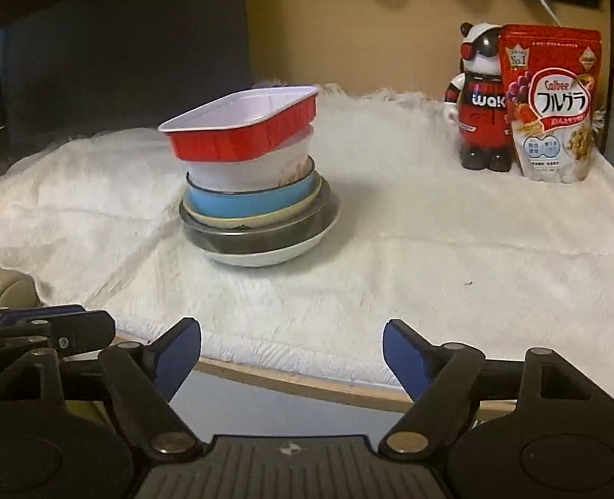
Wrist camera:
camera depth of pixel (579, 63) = 48.2 cm
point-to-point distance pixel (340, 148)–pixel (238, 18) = 28.8 cm
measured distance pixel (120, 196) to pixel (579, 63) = 78.1 cm
